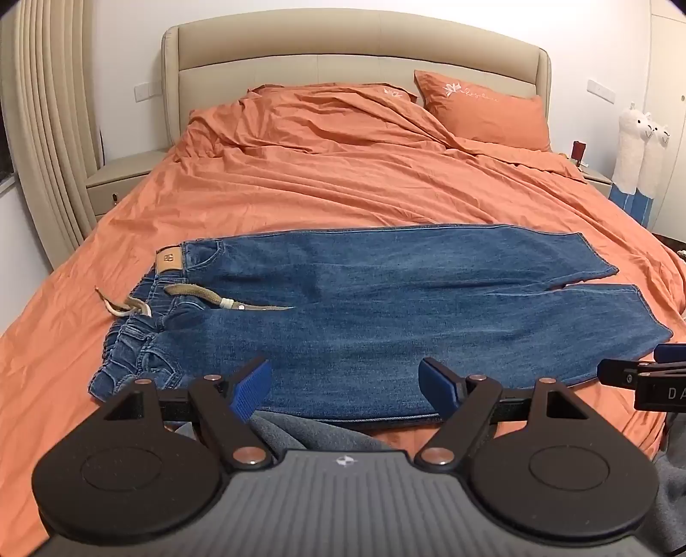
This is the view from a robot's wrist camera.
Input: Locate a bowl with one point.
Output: Not in view.
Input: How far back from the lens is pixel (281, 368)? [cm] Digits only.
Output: 31.8
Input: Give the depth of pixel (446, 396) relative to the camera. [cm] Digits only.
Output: 10.1
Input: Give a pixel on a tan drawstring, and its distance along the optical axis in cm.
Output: (199, 291), 39.1 cm
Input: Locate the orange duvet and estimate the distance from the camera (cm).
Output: (343, 172), 81.1 cm
